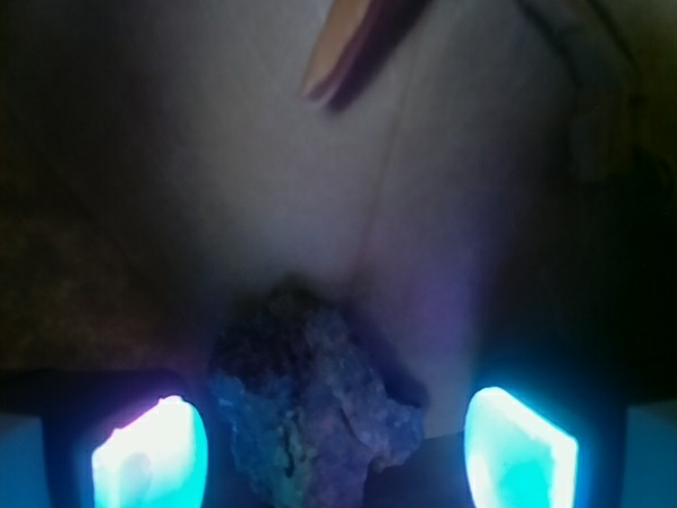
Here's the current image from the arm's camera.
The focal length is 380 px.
Compute the depth of the surface at <222, 303> in camera coordinates. In m, please. Round it.
It's roughly 0.08 m from the lens.
Compute the depth of the surface at <179, 247> in camera coordinates. In m, please. Round it.
It's roughly 0.07 m from the lens.
Compute the depth of the surface at <188, 156> in camera coordinates. In m, please. Round it.
It's roughly 0.06 m from the lens.
